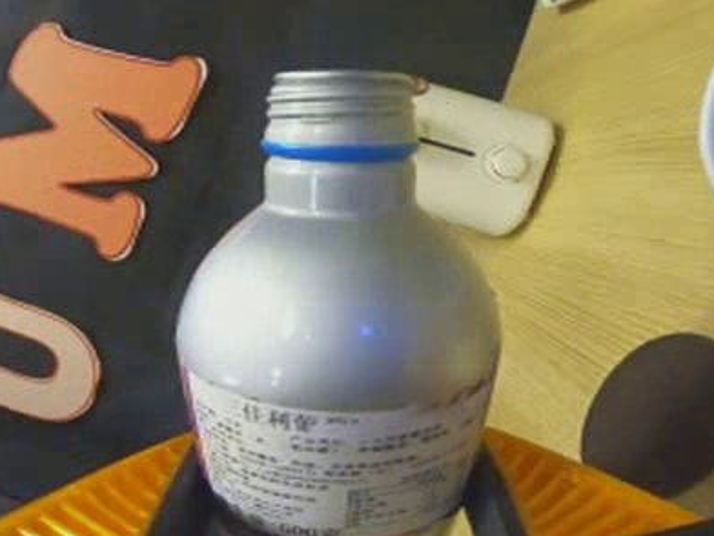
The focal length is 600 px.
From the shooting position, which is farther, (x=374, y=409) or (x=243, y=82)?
(x=243, y=82)

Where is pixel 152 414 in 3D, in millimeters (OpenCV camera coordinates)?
(-311, 264, 858)

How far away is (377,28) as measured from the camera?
2.410 feet

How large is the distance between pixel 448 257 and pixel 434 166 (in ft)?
1.239

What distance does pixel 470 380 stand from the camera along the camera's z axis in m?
0.107

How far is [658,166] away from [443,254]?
0.262 metres

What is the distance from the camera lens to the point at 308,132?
0.100 metres

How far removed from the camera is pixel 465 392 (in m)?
0.107

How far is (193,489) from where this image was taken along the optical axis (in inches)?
4.81

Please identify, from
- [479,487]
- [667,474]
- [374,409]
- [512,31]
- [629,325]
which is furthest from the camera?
[512,31]

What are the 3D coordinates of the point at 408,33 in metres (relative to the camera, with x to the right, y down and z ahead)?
(0.074, -0.356, 0.738)

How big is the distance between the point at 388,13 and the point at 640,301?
23.79 inches

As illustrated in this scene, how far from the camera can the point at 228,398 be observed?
10.3 cm

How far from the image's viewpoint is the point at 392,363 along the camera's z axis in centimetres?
9.8

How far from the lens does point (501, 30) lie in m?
0.738

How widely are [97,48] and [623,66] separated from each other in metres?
0.678

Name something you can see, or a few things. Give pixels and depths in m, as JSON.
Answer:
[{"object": "silver metal bottle", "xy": [337, 314], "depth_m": 0.098}, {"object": "knob", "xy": [505, 164], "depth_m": 0.453}, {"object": "dark round coaster", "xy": [663, 412], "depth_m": 0.249}]

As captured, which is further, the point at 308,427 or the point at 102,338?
the point at 102,338
